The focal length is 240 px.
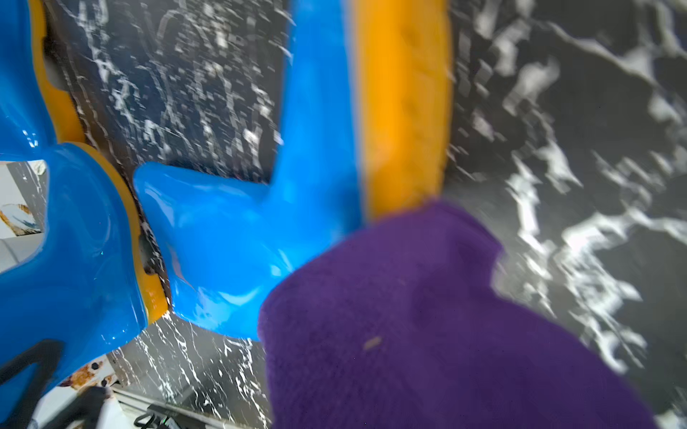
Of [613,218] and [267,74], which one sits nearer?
[613,218]

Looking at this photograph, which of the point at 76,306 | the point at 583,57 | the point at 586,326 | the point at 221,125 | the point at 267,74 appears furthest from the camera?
the point at 76,306

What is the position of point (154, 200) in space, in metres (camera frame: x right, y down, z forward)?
(-0.161, -0.013, 0.215)

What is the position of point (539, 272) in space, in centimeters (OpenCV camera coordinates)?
(11.7, 3.0, 13.6)

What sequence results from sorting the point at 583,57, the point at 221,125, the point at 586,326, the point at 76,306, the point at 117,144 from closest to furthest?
the point at 583,57
the point at 586,326
the point at 221,125
the point at 76,306
the point at 117,144

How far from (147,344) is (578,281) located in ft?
1.983

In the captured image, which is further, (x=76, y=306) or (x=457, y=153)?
(x=76, y=306)

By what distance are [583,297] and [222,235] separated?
0.773 ft

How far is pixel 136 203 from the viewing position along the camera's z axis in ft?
1.043

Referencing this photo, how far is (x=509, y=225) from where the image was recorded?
0.449 ft

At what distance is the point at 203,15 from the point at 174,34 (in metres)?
0.042

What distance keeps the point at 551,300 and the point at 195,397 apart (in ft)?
1.713

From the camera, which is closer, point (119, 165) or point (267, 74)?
point (267, 74)

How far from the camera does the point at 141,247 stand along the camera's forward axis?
0.323 m

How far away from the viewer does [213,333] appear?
32.6cm

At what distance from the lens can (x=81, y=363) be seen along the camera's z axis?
27.7 cm

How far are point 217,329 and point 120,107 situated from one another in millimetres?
260

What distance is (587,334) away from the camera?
0.135m

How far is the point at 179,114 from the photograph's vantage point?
0.236 meters

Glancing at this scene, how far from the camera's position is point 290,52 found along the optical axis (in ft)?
0.552

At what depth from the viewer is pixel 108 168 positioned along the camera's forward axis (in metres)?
0.297

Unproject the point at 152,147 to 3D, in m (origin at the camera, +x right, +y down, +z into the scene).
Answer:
(-0.206, -0.072, 0.272)

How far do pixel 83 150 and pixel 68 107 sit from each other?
68 mm
